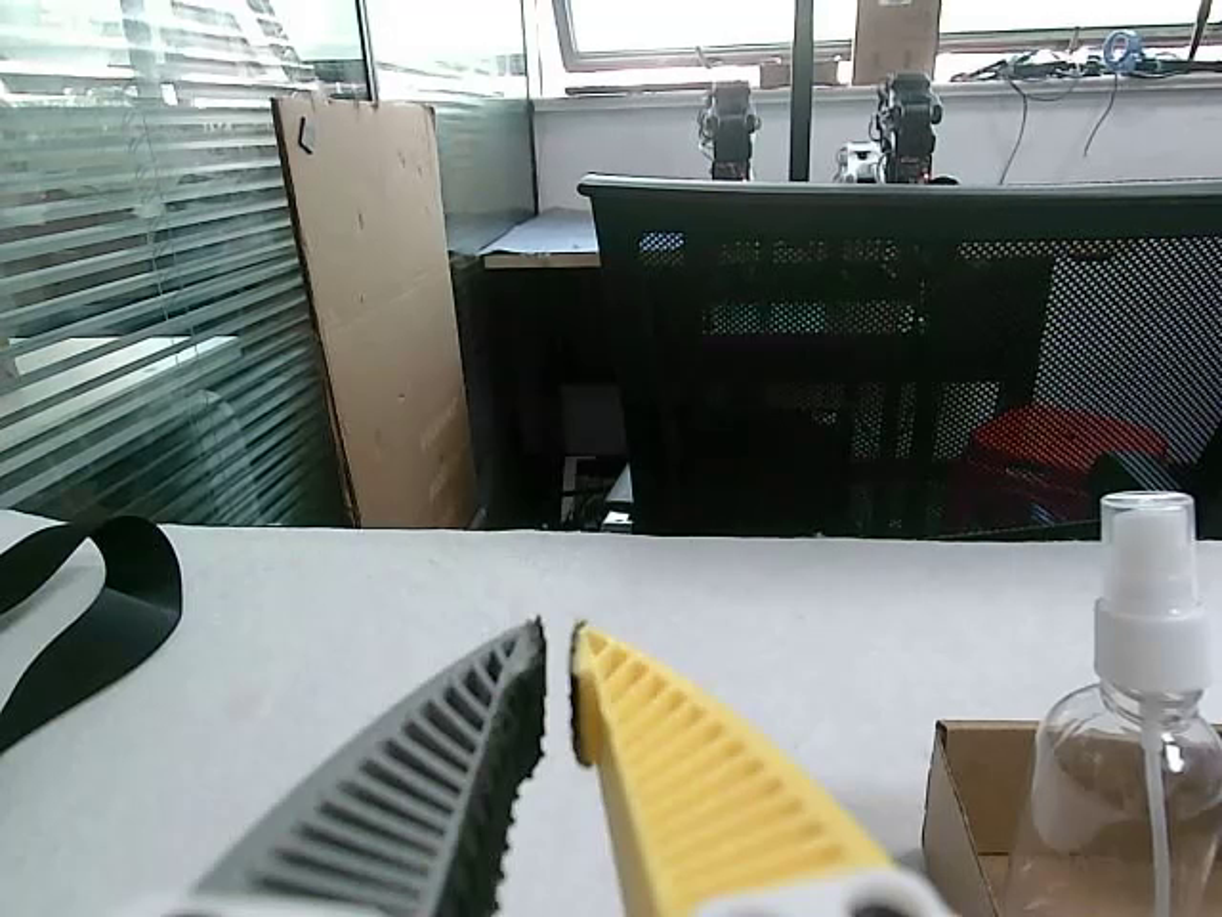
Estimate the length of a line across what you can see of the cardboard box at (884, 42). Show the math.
Actual size ≈ 14.3 cm
Endpoints: (854, 42), (936, 42)
Size in the image = 936 - 854 = 82 px
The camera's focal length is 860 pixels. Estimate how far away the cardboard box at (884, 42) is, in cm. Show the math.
Distance = focal length · actual size / size in the image = 860 · 14.3 / 82 = 150.0 cm
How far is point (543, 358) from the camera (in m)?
1.597
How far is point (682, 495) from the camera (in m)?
0.708
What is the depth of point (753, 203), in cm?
59.5
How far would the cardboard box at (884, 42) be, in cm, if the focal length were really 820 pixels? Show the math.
Distance = focal length · actual size / size in the image = 820 · 14.3 / 82 = 143.0 cm
